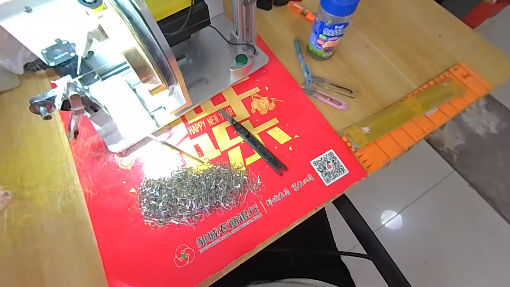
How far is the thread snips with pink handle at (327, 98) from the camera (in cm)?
45.1
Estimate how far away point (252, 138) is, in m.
0.396
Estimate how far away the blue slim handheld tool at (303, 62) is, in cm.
47.9
